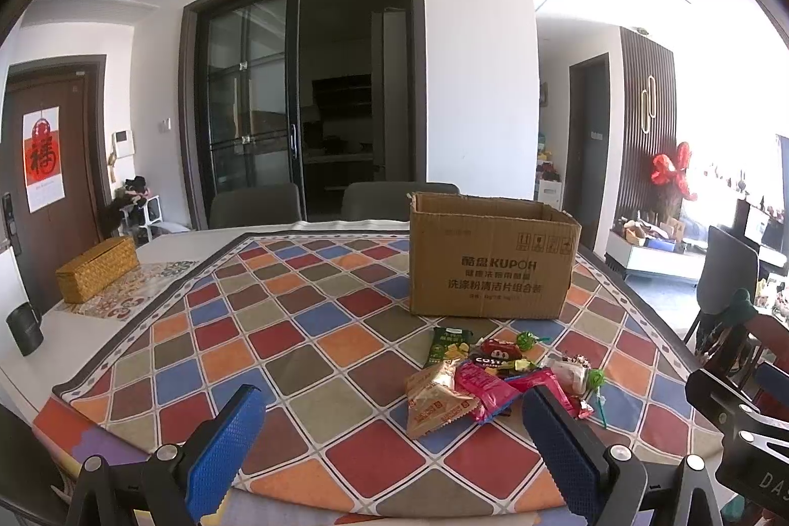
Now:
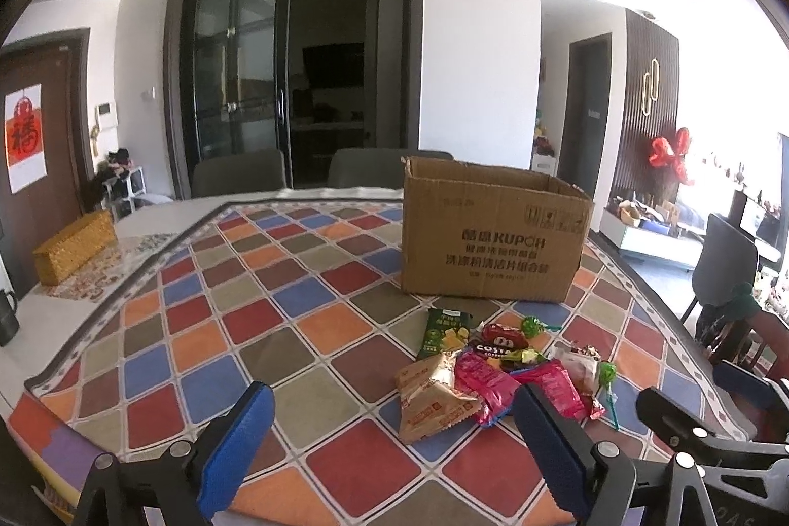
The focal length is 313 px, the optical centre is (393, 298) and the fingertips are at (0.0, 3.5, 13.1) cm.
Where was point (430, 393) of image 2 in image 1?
[432, 393]
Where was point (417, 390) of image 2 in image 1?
[421, 392]
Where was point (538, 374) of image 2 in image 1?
[530, 379]
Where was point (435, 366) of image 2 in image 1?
[437, 372]
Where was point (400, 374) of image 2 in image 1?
[407, 381]
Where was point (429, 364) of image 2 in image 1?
[432, 370]
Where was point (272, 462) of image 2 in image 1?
[295, 455]
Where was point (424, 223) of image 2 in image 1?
[428, 252]
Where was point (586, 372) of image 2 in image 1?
[574, 377]
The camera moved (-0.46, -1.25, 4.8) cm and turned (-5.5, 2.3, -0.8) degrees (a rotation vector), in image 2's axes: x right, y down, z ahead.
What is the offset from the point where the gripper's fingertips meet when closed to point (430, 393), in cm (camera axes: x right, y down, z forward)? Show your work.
Match in image 1: (432, 393)
Lens distortion: small
Without the rotation = (432, 393) rotated by (5.5, -2.3, 0.8) degrees = (417, 361)
Shift in y = 361 - 393 = -32 px
Pixels from centre = 361 - 298 = 63 px
Depth = (focal length * move down - pixels from centre * move ahead) / shift = (313 * (-1.25) - 63 * 4.8) / (-32) = (-391.25 - 302.4) / (-32) = -693.65 / (-32) = 21.7 cm
Right of the camera: about 2.7 cm
Down from the camera: about 6.9 cm
From the fingertips = (right, down, depth) - fingertips = (2.7, 6.9, 21.7) - (0.0, 3.5, 13.1) = (2.7, 3.4, 8.6) cm
Between the fingers? no
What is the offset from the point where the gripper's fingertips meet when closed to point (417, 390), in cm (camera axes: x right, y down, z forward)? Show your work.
Match in image 1: (421, 392)
Lens distortion: small
Without the rotation = (421, 392) rotated by (5.5, -2.3, 0.8) degrees = (407, 360)
Shift in y = 360 - 390 = -30 px
Pixels from centre = 360 - 298 = 62 px
Depth = (focal length * move down - pixels from centre * move ahead) / shift = (313 * (-1.25) - 62 * 4.8) / (-30) = (-391.25 - 297.6) / (-30) = -688.85 / (-30) = 23.0 cm
Right of the camera: about 1.8 cm
Down from the camera: about 7.0 cm
From the fingertips = (right, down, depth) - fingertips = (1.8, 7.0, 23.0) - (0.0, 3.5, 13.1) = (1.8, 3.5, 9.9) cm
Between the fingers? no
